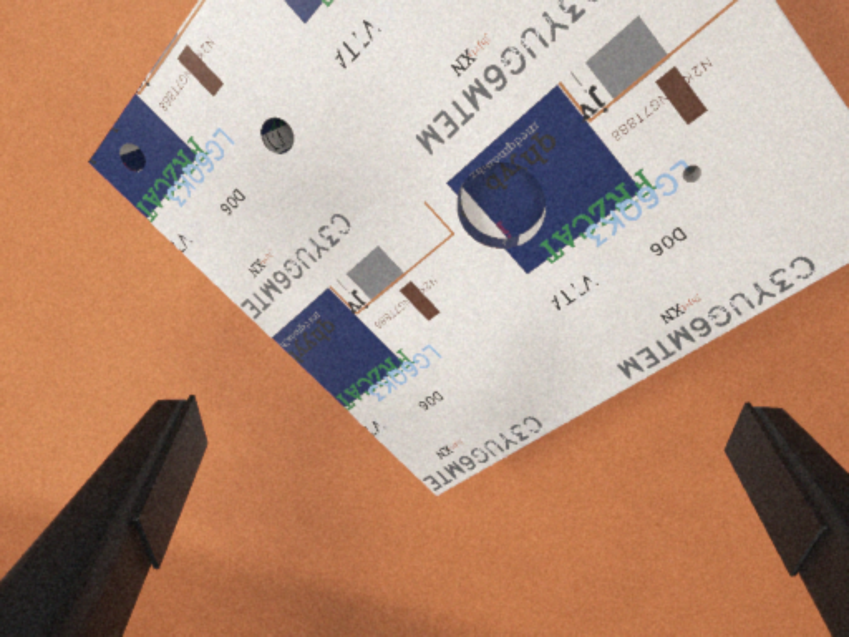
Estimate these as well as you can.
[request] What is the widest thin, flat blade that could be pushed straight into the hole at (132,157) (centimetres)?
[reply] 1.1 cm
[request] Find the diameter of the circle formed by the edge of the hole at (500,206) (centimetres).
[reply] 3.1 cm
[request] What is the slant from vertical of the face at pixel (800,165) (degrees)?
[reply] 90°
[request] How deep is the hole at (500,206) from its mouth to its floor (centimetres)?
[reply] 1.1 cm
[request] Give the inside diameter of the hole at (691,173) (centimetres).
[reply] 0.6 cm
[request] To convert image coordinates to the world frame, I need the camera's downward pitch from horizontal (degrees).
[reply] 60°
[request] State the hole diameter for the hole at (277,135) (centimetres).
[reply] 1.3 cm
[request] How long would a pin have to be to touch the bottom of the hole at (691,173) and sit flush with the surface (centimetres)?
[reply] 0.9 cm
